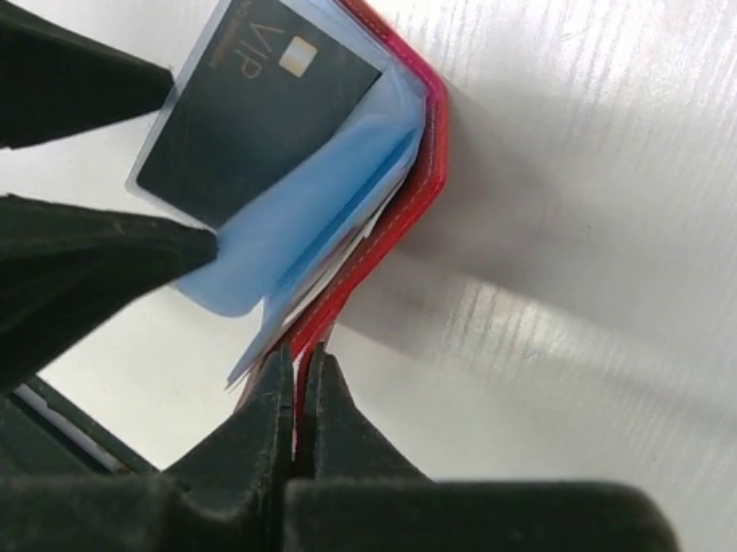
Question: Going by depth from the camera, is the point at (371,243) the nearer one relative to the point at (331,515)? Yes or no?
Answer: No.

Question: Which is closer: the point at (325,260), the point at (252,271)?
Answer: The point at (325,260).

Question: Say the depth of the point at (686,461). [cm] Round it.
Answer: Around 18 centimeters.

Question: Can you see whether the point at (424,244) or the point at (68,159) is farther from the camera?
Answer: The point at (68,159).

